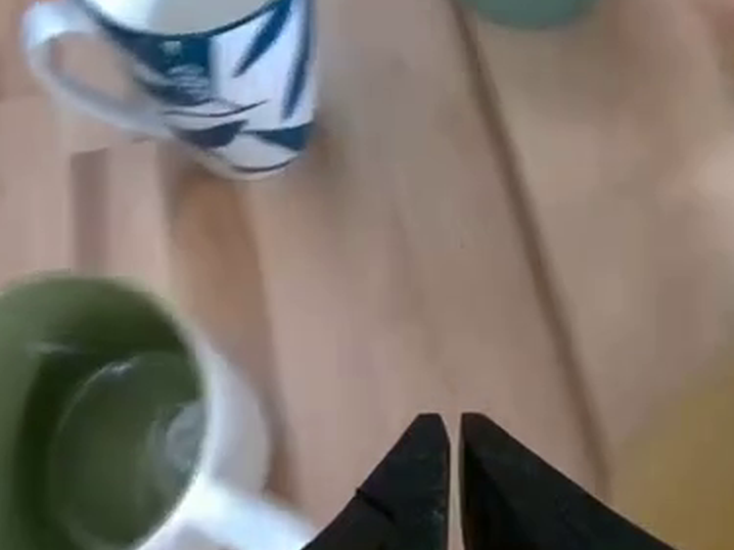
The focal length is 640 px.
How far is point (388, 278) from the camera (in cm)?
30.0
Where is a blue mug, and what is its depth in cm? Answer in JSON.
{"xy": [212, 36], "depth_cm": 21.2}
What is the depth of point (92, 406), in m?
0.269
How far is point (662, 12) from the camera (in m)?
0.292
